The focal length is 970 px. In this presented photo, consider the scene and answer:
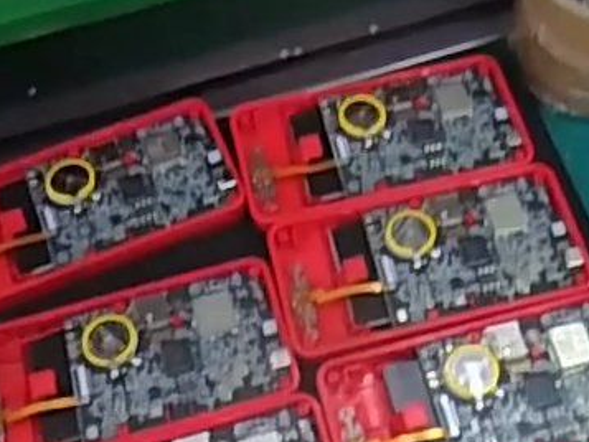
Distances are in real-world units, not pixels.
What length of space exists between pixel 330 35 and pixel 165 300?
0.559ft

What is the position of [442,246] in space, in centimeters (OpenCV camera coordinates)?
(6.1, 1.0, 39.5)

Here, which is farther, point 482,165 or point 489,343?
point 482,165

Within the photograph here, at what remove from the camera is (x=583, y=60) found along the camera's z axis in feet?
1.350

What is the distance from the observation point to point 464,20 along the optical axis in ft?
1.557

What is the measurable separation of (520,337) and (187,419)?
13.0cm

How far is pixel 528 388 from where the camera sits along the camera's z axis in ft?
1.181

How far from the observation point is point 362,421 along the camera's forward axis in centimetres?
36.5

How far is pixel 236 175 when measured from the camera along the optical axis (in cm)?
42.1

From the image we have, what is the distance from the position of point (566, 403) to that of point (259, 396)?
0.379 feet

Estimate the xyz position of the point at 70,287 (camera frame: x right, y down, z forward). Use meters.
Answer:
(-0.091, 0.027, 0.407)

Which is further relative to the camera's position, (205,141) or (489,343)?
(205,141)

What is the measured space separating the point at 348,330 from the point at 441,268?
4.5cm

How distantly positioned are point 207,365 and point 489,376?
0.108 metres

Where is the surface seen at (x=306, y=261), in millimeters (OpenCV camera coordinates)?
(5, 17, 402)

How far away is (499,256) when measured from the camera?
1.283 feet

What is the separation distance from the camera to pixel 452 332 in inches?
14.72

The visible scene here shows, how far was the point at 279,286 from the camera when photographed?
0.390m

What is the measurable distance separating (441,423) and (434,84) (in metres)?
0.158

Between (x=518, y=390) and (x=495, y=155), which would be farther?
(x=495, y=155)

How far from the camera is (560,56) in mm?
418
